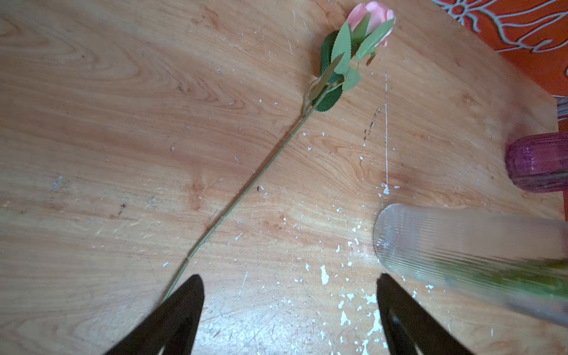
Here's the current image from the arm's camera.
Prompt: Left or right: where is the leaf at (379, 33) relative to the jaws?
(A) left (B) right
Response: (B) right

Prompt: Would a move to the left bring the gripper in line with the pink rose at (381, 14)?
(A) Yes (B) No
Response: (B) No

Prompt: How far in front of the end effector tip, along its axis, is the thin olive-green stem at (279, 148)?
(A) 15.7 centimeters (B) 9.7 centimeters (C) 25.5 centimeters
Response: (A) 15.7 centimeters

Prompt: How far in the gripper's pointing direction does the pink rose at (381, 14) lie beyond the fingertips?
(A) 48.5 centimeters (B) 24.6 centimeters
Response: (B) 24.6 centimeters

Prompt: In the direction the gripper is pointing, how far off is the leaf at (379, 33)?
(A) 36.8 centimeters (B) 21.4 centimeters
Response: (B) 21.4 centimeters

